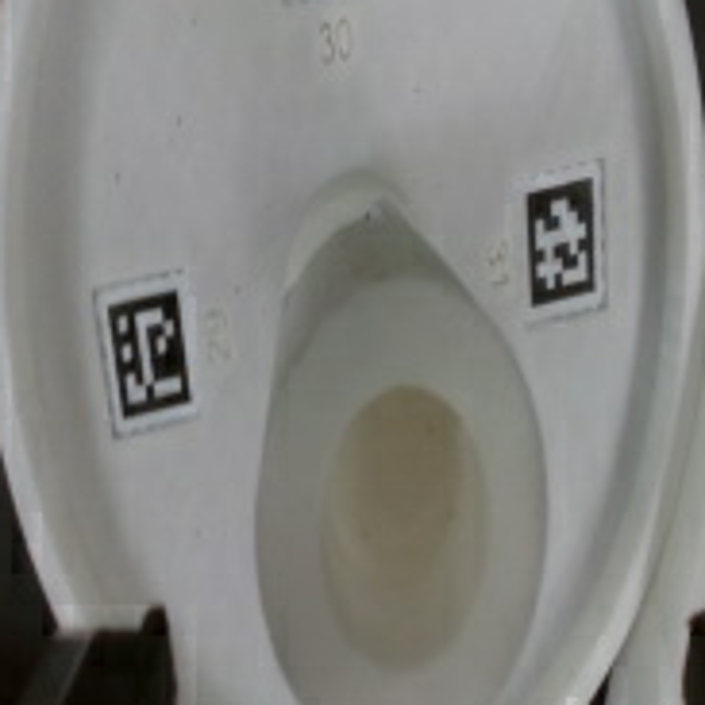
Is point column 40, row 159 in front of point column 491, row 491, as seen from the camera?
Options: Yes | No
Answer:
No
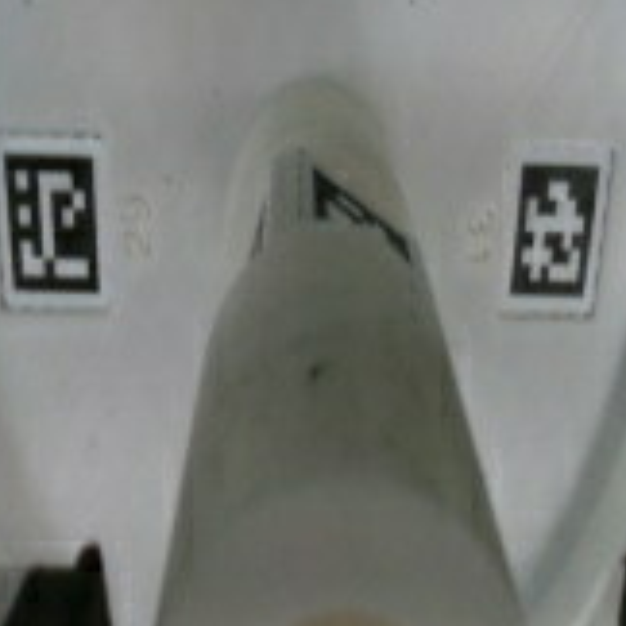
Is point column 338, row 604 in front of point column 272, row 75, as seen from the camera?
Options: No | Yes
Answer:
Yes
